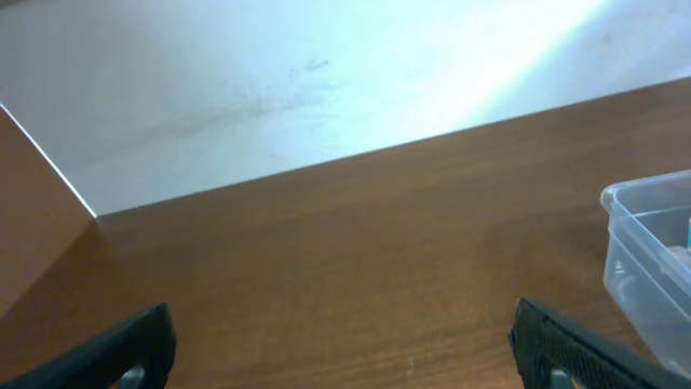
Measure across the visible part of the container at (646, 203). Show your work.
Physical size ≈ 12.8 cm
Edges: (646, 178), (646, 343)
Apparent size = 343 − 178 = 165 px
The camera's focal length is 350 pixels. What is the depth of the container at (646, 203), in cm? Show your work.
Depth = focal length × physical size / apparent size = 350 × 12.8 / 165 = 27.2 cm
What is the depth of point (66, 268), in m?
0.57
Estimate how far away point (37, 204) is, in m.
0.60
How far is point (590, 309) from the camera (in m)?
0.30
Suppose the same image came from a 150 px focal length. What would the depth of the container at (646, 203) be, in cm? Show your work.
Depth = focal length × physical size / apparent size = 150 × 12.8 / 165 = 11.6 cm
